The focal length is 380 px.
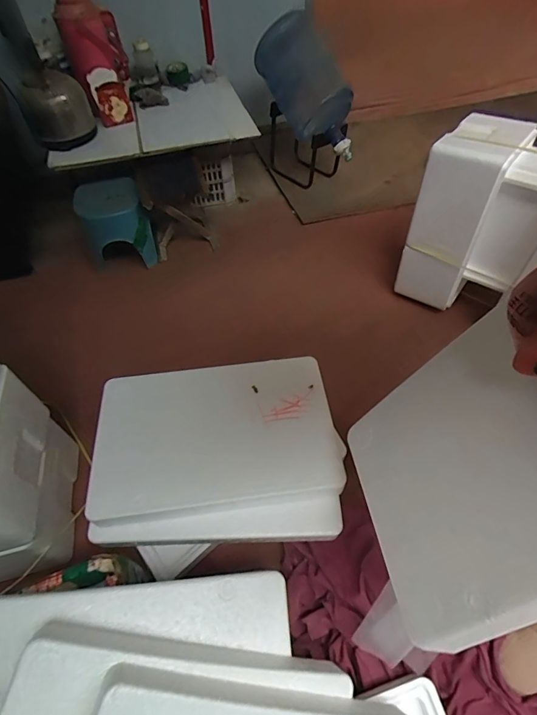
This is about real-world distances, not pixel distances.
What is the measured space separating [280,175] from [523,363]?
153.9cm

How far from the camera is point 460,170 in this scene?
0.923 m

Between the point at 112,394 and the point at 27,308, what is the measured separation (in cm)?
85.0

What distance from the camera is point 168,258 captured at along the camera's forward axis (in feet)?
4.693

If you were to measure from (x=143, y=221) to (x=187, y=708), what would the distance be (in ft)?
4.142

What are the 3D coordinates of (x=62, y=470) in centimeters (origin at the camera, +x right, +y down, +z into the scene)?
(-48.1, 26.5, 89.9)

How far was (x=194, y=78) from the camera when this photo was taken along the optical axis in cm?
159.3

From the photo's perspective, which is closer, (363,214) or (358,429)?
(358,429)

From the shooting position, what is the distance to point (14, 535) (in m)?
0.662

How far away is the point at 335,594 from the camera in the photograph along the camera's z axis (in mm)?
735

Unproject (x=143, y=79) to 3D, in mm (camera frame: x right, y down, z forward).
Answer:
(-437, -974, 1344)

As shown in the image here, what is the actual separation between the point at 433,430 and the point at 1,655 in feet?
2.104

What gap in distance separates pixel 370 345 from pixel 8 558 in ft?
3.284

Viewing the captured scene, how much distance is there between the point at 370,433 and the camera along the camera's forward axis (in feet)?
1.884

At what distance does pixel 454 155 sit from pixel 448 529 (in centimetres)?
88.0

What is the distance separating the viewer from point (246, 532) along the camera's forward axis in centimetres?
69.4

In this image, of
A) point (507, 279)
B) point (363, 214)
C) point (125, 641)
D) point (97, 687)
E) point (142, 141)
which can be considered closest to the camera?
point (97, 687)

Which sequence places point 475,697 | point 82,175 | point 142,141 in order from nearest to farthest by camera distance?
point 475,697, point 82,175, point 142,141

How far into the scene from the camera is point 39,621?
0.538m

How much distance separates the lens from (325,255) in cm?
162.3

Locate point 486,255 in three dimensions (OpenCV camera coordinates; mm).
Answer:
(584, -274, 1027)

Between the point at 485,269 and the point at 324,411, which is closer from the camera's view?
the point at 324,411

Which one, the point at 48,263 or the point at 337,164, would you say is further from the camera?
the point at 337,164
